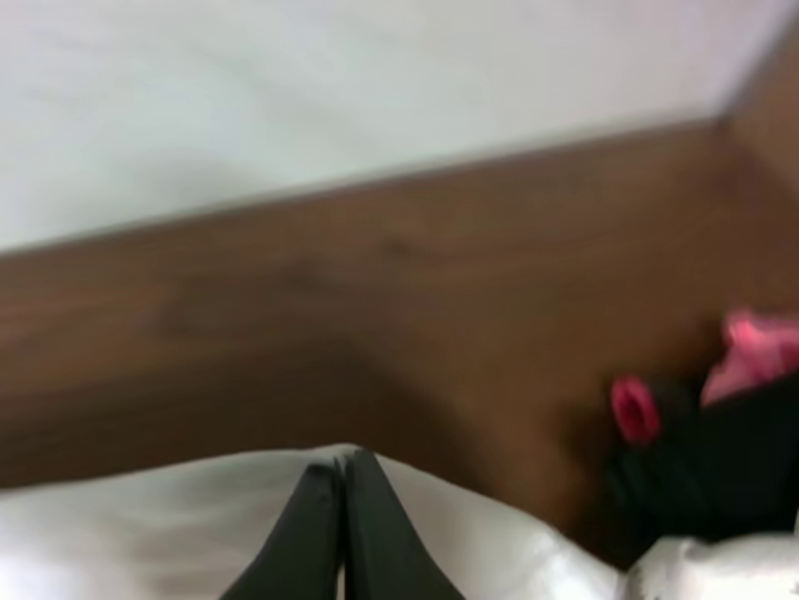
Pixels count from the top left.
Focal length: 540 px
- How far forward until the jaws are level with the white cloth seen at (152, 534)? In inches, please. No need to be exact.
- About 4 inches.
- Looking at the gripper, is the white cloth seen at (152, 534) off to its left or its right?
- Left.
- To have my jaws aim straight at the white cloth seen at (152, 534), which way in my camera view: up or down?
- Down.
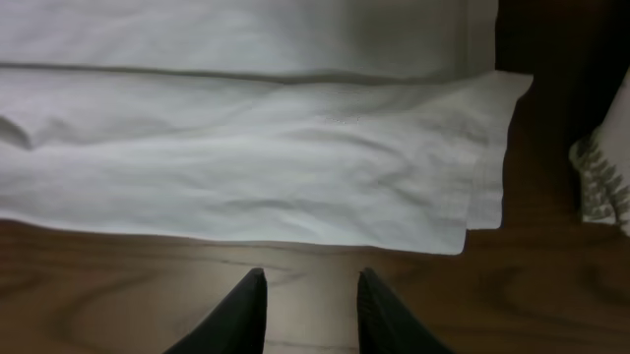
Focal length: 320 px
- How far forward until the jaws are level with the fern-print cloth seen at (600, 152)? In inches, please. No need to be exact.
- About 4 inches.
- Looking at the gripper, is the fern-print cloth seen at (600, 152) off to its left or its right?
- Right.
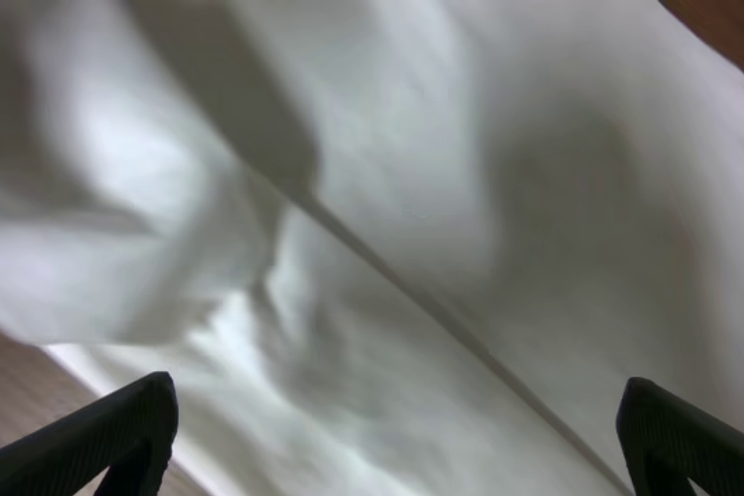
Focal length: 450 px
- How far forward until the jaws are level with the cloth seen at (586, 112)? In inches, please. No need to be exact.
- About 5 inches.
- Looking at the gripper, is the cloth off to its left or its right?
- Right.
